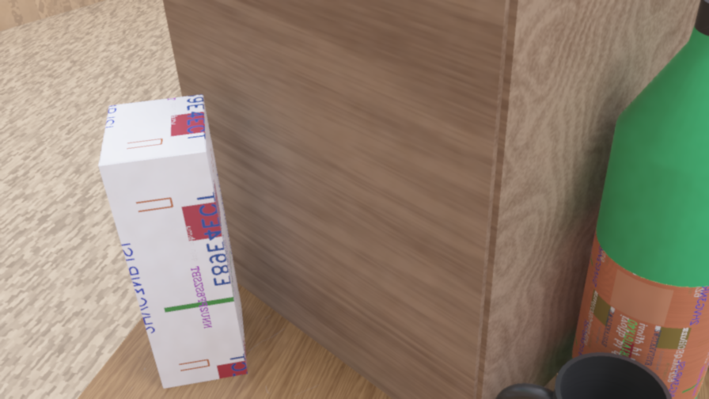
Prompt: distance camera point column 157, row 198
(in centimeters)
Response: Point column 157, row 198 sits about 47.6 cm away.

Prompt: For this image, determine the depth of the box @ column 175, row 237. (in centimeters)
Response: 49.6 cm, roughly.

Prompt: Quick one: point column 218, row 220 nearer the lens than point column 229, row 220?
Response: Yes

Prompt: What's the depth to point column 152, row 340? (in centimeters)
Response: The camera is 54.5 cm from point column 152, row 340.

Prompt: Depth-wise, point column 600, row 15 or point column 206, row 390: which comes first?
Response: Point column 600, row 15 is nearer.

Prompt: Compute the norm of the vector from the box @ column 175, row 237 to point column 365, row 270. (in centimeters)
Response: 13.2 cm or so.

